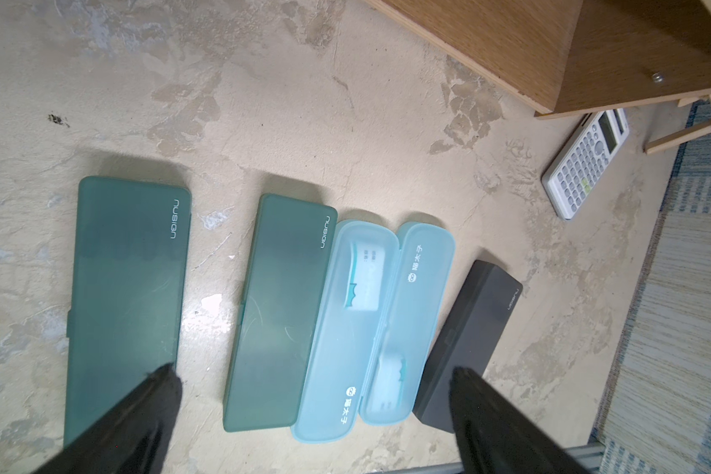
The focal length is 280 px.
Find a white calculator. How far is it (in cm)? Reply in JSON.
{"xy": [579, 165], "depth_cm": 38.5}
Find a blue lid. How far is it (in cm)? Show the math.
Location: (427, 242)
Opposite edges: (385, 425), (430, 224)
Apparent span = √((430 - 385)² + (425 - 224)²) = 206 px
Actual span ≈ 21.8 cm
Depth = focal length × actual span / apparent span = 280 × 21.8 / 206 = 29.6 cm
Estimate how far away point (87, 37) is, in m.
0.20
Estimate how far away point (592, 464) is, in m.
0.53
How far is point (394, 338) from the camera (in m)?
0.31
